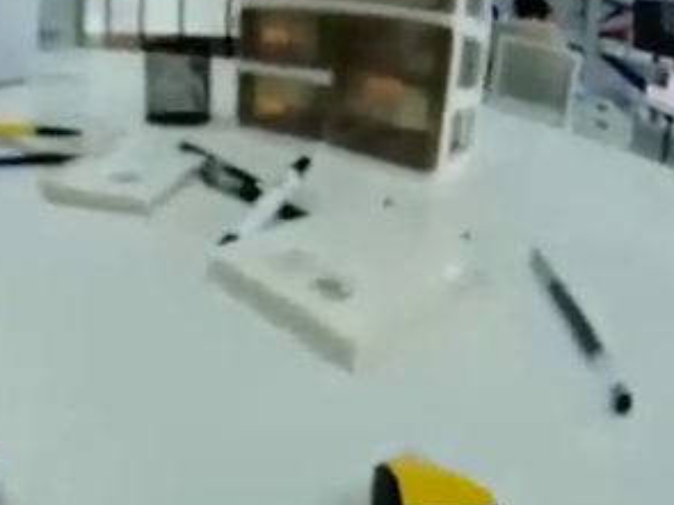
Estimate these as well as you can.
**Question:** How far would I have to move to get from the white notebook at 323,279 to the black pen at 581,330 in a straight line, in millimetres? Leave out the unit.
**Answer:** 150

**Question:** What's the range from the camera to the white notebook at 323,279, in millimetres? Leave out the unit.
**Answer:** 223

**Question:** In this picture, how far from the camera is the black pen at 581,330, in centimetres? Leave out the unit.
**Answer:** 24.4

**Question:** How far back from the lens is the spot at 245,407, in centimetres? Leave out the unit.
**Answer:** 16.1

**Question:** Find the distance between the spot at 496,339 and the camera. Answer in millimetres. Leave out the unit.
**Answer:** 225

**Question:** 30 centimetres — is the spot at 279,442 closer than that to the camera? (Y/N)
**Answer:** Y

